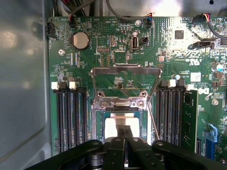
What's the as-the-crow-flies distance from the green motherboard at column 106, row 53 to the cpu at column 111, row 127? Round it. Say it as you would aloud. Nine centimetres
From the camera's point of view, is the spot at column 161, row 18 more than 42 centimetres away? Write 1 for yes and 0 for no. 0
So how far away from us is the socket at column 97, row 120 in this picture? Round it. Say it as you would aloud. Eighteen centimetres
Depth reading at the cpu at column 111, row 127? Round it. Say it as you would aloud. Seventeen centimetres
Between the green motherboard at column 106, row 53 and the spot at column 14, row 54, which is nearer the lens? The spot at column 14, row 54
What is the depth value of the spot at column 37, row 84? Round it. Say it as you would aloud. Fifteen centimetres
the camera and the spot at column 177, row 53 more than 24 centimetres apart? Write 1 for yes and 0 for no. 0
